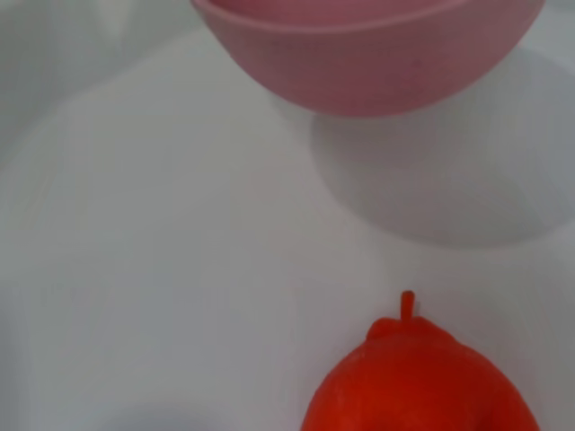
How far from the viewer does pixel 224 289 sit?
0.258 meters

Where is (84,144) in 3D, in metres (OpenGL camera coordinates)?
(-0.120, 0.042, -0.314)

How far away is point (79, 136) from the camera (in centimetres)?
31.8

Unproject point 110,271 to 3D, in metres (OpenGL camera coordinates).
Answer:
(-0.090, -0.027, -0.270)

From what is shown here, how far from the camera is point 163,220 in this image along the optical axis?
0.280 metres

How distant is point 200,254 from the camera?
0.879ft

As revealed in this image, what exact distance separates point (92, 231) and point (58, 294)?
1.41 inches

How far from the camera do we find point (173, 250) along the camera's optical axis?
10.65 inches

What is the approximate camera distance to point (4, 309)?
0.269 meters

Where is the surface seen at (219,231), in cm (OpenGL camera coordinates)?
(-3.7, -0.7, -27.3)

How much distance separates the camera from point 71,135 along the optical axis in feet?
1.048

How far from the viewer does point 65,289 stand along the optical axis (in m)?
0.269

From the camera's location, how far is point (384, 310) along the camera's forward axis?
24.5cm
